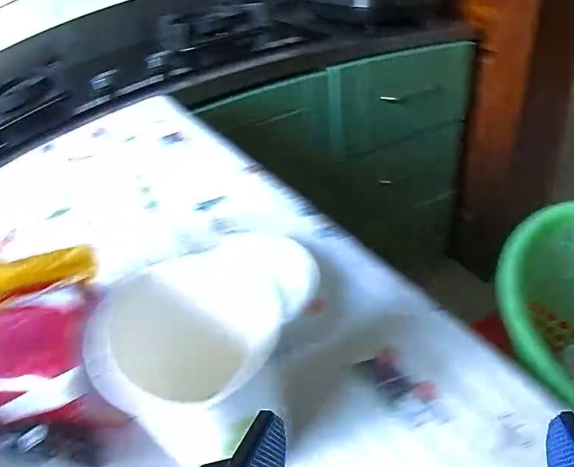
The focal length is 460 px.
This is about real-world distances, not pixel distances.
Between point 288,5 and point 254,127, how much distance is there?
567 millimetres

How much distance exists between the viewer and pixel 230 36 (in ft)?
3.174

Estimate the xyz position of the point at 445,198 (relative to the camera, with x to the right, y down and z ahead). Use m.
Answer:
(0.450, -0.108, 1.284)

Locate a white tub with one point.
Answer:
[187,341]

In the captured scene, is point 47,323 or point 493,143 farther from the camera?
point 493,143

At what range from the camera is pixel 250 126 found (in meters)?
0.866

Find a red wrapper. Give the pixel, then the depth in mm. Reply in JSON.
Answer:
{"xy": [22, 341], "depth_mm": 193}

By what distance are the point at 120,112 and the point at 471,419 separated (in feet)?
1.958

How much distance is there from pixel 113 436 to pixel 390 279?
0.190m

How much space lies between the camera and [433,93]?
1.052 meters

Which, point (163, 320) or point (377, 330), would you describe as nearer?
point (163, 320)

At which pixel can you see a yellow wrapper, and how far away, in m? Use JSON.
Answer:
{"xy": [29, 265], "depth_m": 0.249}

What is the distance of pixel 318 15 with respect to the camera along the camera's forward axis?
105.4cm

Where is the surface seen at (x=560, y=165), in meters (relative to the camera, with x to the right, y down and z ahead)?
(1.203, -0.344, 1.831)

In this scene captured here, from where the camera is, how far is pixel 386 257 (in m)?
1.275

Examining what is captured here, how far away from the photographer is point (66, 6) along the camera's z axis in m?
1.004

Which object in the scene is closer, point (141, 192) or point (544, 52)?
point (141, 192)

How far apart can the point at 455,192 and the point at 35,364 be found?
1.274m

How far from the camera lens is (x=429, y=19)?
3.349 feet

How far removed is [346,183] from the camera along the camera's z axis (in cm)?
106.6
